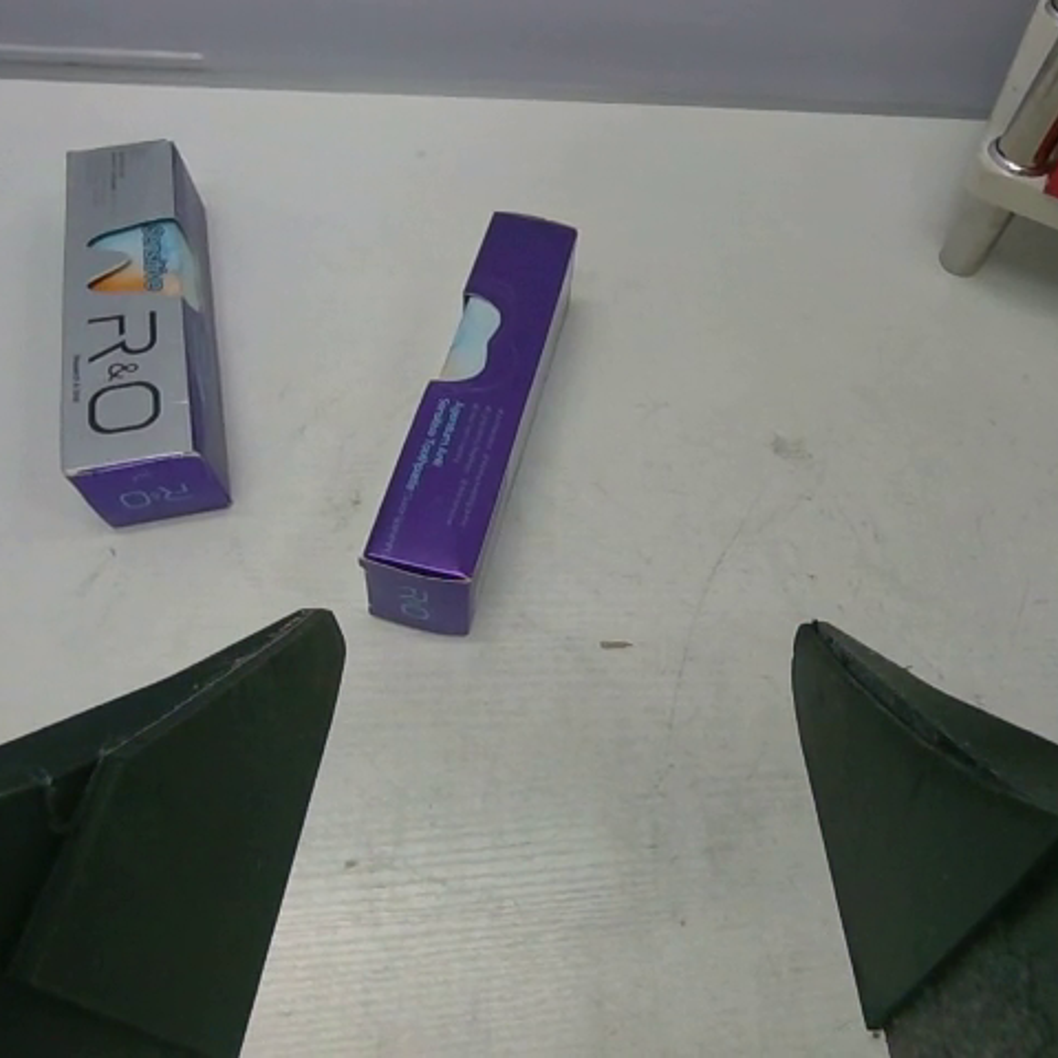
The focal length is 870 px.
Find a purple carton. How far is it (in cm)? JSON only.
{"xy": [424, 560], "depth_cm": 29.8}
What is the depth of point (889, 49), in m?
0.545
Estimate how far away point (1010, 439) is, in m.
0.415
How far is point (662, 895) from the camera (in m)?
0.295
